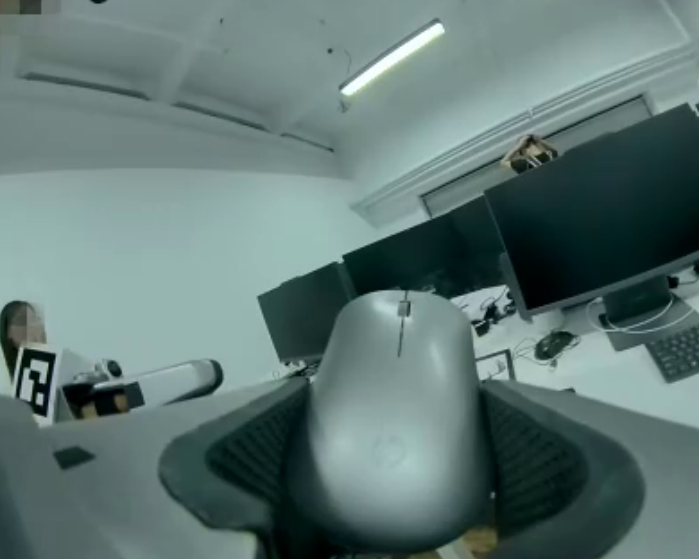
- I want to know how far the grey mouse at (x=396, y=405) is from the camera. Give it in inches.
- Somewhere near 3.2 in.
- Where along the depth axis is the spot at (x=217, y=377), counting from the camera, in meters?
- Around 0.220 m.
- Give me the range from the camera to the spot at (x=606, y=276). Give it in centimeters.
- Around 41.2 cm.
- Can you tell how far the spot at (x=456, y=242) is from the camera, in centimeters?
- Its depth is about 111.6 cm.
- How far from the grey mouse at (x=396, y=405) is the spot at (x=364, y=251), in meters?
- They're about 1.137 m apart.
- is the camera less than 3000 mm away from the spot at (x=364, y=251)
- Yep
